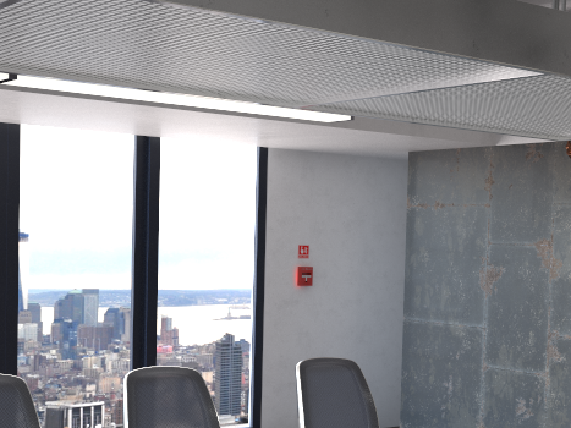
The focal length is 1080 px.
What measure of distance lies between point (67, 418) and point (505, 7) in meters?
6.11

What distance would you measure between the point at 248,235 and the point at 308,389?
412cm

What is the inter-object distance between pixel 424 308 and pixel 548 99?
5042 millimetres

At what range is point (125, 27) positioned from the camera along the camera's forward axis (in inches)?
117

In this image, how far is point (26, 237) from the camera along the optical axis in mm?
8234

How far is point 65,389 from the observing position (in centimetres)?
840

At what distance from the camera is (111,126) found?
7.95 meters

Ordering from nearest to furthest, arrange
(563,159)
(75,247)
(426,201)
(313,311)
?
(563,159) < (75,247) < (426,201) < (313,311)

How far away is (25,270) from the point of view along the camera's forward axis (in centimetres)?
823

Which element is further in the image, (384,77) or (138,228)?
(138,228)

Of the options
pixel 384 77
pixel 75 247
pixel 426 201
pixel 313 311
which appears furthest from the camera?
pixel 313 311

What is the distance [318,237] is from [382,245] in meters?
0.76

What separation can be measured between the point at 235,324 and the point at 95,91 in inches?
166

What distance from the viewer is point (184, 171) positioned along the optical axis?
897 cm

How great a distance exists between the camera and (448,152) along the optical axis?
8.83 meters

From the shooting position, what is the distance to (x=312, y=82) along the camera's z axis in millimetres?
3867

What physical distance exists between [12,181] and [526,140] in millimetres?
3839

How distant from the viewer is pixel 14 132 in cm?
818

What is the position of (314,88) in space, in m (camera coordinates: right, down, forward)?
(0.11, -0.46, 4.02)

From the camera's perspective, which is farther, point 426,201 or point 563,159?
point 426,201

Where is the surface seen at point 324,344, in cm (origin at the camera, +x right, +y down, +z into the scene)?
(36, 118, 977)

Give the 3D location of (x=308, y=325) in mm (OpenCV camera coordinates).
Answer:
(209, 1003, 9673)

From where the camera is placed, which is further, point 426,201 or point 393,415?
point 393,415
